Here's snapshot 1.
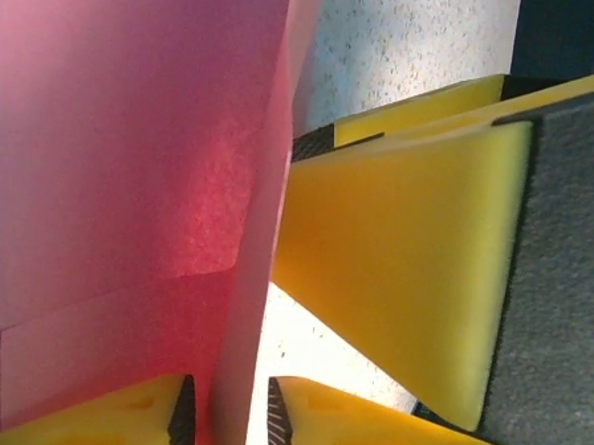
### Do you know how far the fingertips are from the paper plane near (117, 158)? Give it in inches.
~1.9 inches

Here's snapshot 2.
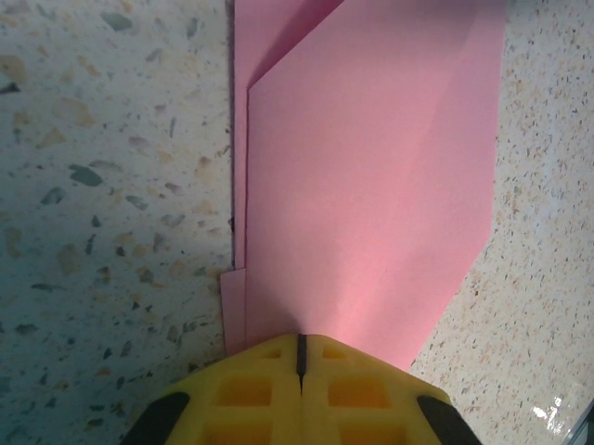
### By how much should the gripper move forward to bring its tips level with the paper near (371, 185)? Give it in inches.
~1.1 inches

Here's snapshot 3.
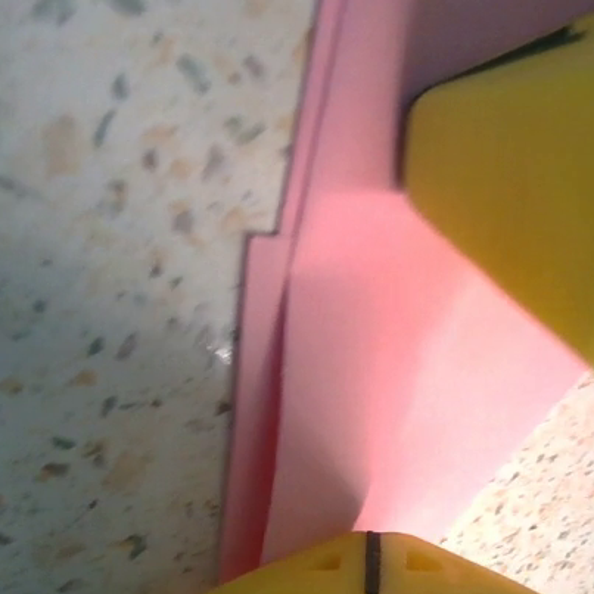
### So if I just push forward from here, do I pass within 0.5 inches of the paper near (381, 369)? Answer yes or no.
no

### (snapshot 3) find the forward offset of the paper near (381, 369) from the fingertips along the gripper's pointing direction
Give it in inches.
~0.5 inches

